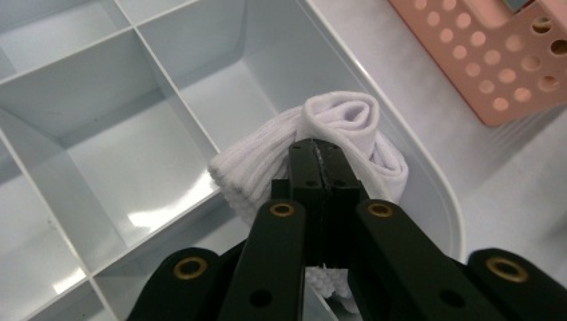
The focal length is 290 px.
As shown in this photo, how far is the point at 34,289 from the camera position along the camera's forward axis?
0.14 metres

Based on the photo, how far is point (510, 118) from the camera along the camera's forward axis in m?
0.20

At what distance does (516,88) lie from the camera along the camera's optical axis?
182 mm

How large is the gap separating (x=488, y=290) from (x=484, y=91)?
194mm

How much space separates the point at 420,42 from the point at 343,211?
0.20 metres

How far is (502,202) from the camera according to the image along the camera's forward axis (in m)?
0.20

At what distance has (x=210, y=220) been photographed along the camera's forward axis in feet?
0.53

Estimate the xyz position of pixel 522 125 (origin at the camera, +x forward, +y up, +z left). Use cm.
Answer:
(22.6, 2.7, -18.9)

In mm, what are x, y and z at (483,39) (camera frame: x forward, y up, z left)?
(182, 76, -127)

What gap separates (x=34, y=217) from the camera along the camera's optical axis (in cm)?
14.6

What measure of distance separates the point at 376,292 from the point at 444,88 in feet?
0.67

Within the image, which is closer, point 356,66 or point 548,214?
point 356,66

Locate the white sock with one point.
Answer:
[348,123]

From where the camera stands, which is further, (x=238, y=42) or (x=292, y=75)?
(x=238, y=42)

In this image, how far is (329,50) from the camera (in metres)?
0.12

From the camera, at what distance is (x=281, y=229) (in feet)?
0.20

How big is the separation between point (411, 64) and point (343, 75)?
0.408 feet

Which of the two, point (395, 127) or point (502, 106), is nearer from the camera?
point (395, 127)
